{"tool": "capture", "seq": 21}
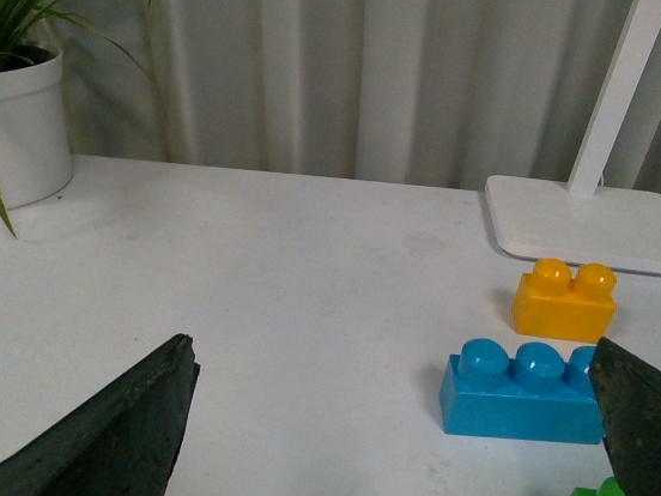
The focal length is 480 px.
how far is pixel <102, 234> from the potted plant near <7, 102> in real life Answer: It's about 14.1 centimeters.
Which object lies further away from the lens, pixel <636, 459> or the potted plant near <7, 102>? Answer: That's the potted plant near <7, 102>.
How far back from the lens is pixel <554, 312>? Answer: Roughly 35.4 centimeters.
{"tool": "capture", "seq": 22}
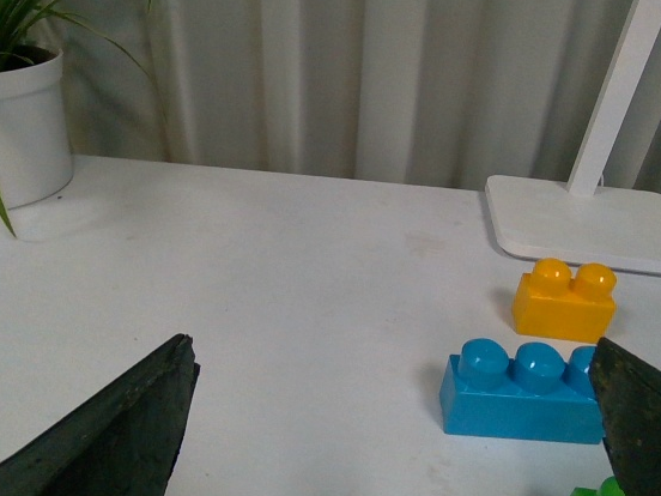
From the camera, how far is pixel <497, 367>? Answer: Estimated at 26.4 centimeters.
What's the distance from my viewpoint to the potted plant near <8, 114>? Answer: Roughly 45.0 centimeters from the viewpoint.
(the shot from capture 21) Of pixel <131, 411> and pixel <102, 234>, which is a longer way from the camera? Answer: That's pixel <102, 234>.
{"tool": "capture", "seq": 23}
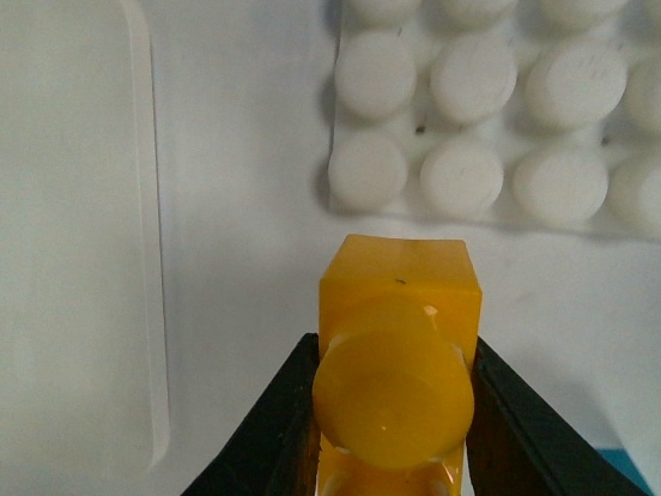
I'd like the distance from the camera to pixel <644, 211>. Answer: About 14.4 centimeters from the camera.
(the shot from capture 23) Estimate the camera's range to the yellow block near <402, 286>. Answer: It's roughly 8.9 centimeters from the lens.
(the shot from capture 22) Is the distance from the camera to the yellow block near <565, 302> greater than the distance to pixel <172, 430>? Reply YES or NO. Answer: YES
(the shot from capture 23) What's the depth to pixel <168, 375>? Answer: Close to 23.5 centimeters.
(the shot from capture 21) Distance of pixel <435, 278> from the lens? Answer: Looks like 43.1 centimeters.
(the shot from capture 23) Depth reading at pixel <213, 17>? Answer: Estimated at 19.3 centimeters.
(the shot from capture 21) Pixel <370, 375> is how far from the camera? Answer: Looks like 32.9 centimeters.
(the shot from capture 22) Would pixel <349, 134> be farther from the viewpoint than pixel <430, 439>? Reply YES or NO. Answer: YES
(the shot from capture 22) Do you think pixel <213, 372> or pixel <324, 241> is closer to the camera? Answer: Pixel <213, 372> is nearer the lens.
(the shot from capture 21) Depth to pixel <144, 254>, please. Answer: Close to 44.8 centimeters.
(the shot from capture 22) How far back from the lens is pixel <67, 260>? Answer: Close to 43.4 centimeters.
